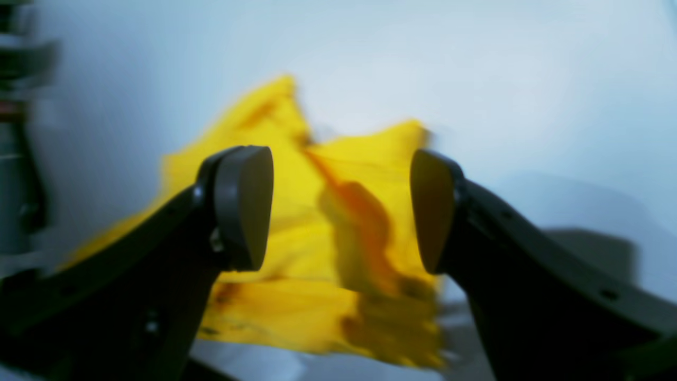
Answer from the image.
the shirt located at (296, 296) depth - 23.2 centimeters
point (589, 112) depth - 12.2 centimeters
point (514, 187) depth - 14.1 centimeters
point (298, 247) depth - 22.2 centimeters
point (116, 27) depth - 38.1 centimeters
